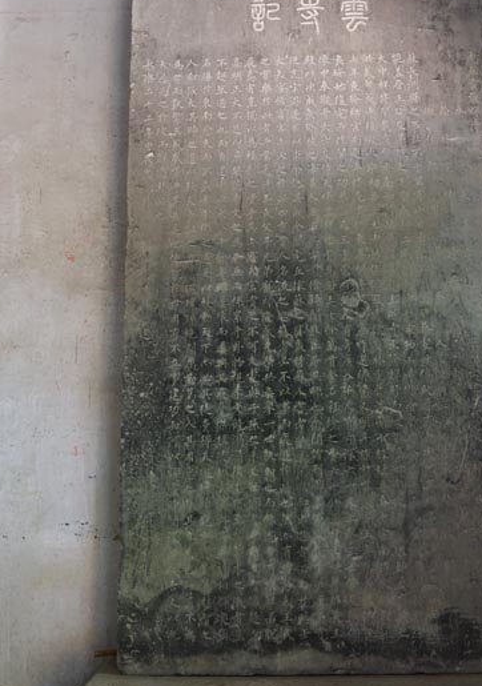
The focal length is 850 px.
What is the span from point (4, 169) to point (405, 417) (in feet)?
4.73

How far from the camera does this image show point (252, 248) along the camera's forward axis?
2283mm

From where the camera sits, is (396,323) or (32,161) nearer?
(396,323)

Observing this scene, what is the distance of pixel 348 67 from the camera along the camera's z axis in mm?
2387

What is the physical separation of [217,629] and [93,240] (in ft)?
3.93

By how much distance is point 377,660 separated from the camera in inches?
79.8

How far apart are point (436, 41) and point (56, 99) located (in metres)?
1.17

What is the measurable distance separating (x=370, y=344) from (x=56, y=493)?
3.27ft

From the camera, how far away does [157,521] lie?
2148 millimetres

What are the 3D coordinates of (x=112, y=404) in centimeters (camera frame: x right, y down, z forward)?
(-37, 18, 249)

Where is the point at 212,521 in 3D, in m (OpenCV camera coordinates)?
(-0.07, 0.45, 2.14)

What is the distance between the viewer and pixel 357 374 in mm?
2185

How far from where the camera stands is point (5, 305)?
8.44 feet

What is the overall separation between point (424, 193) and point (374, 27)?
519mm

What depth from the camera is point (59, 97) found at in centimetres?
271

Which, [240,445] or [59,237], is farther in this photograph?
[59,237]

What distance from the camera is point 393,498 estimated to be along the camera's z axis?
6.93 ft

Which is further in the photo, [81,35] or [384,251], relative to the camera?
[81,35]

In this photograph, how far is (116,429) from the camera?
248cm

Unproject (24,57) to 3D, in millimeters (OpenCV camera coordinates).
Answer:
(-680, -897, 2749)

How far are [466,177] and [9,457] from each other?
150 cm
